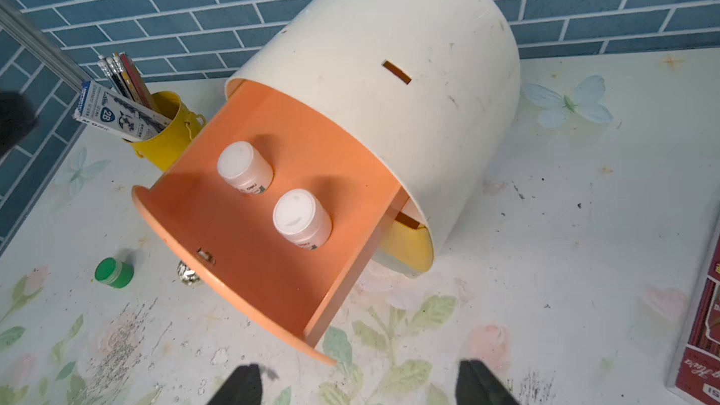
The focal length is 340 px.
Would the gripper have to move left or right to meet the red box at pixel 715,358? right
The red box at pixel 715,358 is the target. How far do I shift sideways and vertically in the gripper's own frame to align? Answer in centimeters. right 32.6; down 17.9
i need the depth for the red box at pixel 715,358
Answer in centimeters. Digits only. 30.2
